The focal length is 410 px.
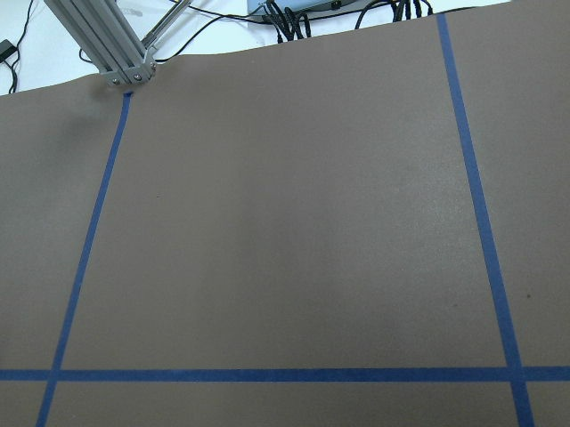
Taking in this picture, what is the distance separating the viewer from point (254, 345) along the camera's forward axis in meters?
0.352

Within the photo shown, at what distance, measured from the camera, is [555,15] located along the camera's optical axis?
441 mm

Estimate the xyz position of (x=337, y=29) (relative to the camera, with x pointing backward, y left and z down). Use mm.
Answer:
(-663, -84, -294)

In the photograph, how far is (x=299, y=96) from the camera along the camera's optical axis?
1.561ft

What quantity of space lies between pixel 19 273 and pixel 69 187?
113mm

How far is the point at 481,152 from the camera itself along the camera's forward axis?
15.20 inches

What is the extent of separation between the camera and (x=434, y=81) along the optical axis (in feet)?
1.441

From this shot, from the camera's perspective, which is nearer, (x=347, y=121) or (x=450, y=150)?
(x=450, y=150)

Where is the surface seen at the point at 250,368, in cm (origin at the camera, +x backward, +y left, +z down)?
(-34.4, 2.9, 13.1)

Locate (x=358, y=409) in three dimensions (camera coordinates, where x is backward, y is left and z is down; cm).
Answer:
(-31.0, -5.5, 15.0)

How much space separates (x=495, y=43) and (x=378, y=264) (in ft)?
0.933

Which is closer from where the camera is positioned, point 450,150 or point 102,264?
point 450,150

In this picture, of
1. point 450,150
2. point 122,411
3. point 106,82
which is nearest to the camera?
point 122,411

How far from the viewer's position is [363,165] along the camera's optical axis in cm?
41.2

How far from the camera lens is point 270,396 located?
1.083 ft

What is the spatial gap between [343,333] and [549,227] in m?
0.192

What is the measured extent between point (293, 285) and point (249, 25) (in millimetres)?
541

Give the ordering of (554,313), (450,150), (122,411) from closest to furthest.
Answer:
1. (554,313)
2. (122,411)
3. (450,150)

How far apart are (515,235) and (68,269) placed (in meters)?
0.437

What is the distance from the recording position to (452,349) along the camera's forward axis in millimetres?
314

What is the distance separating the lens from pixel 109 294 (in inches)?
16.24

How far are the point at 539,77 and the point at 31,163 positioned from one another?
602mm

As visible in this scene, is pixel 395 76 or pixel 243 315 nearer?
pixel 243 315
